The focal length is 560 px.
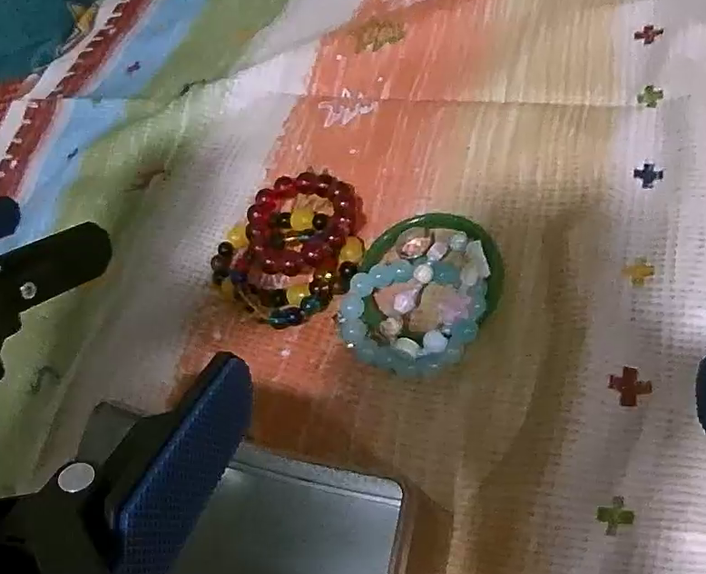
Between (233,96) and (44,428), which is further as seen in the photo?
(233,96)

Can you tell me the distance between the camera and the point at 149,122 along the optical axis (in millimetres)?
412

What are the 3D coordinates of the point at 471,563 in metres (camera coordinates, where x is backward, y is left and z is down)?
(-0.203, -0.041, 0.113)

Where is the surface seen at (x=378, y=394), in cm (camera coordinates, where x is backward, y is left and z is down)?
(-25.5, -1.1, 5.0)

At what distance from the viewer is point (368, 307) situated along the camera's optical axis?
0.272 metres

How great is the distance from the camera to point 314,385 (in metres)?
0.268

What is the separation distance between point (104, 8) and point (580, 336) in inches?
26.61

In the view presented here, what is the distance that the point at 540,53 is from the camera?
1.052 feet

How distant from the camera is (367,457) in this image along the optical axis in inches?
9.58

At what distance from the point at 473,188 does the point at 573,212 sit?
0.186 feet

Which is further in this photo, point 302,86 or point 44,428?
point 302,86

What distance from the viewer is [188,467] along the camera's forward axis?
9.1 cm

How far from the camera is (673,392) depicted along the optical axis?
0.670 feet

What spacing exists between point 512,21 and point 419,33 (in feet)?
0.218

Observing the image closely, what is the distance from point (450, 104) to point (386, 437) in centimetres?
20.0

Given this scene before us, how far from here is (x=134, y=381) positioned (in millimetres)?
300

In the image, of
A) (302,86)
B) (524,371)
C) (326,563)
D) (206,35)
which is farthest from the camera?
(206,35)

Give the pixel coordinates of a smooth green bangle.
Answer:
(495, 273)
